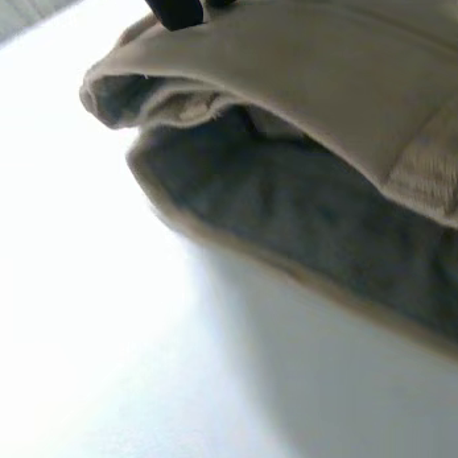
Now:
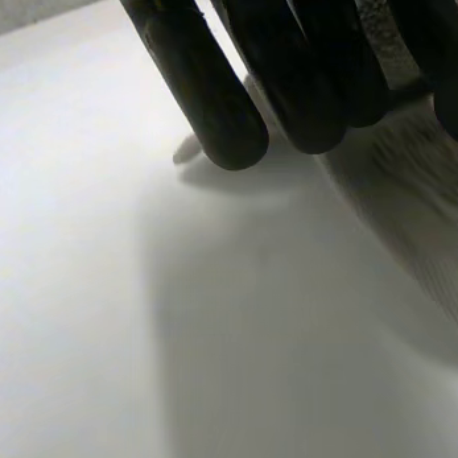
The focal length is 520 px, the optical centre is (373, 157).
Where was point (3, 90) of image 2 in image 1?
out of view
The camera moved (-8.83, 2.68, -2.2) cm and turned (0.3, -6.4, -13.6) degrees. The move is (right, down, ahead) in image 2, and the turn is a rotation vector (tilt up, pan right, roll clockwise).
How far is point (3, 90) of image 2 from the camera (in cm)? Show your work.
In image 1: out of view, so can't triangulate
Estimated depth ≈ 36.5 cm
